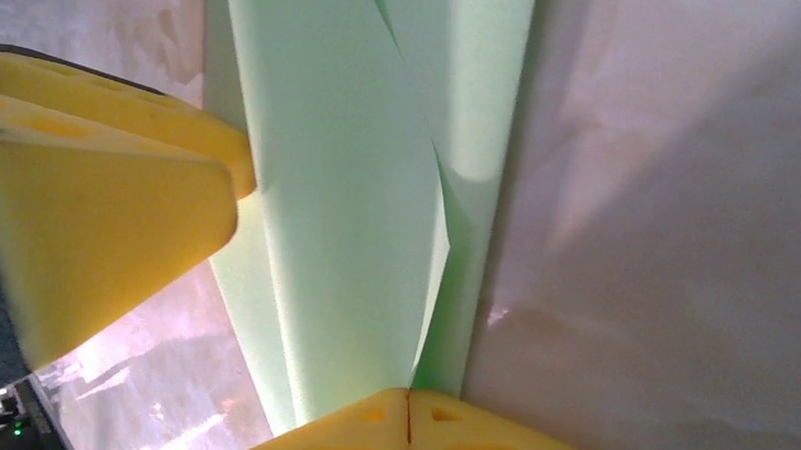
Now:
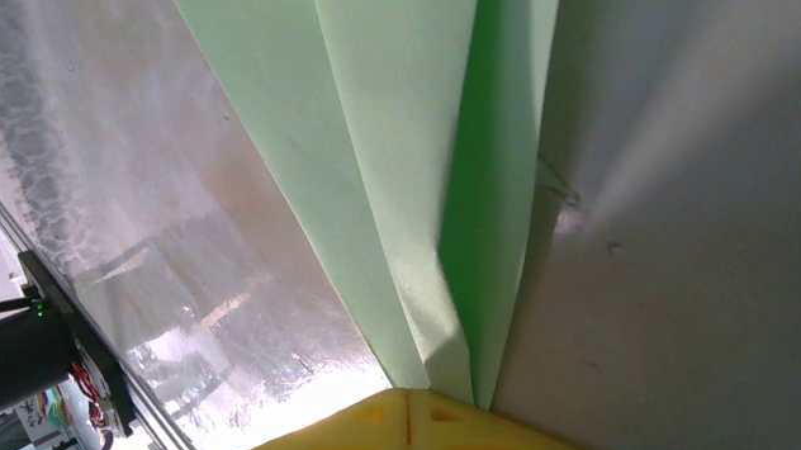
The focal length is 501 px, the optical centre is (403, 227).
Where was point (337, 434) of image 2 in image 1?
on the gripper
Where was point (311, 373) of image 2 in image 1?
out of view
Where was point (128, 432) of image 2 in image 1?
out of view
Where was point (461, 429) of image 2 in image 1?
on the gripper
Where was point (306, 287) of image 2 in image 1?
out of view
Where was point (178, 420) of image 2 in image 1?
out of view
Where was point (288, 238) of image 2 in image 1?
out of view
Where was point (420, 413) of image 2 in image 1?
on the gripper
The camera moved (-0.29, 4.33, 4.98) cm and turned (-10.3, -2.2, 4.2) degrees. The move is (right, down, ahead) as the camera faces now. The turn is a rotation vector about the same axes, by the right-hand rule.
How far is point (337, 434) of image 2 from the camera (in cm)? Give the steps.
Same point in image 1: it moves with the camera, so can't triangulate
Estimated depth ≈ 7.3 cm
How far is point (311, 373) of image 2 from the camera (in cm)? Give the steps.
Same point in image 1: out of view, so can't triangulate
Estimated depth ≈ 12.3 cm
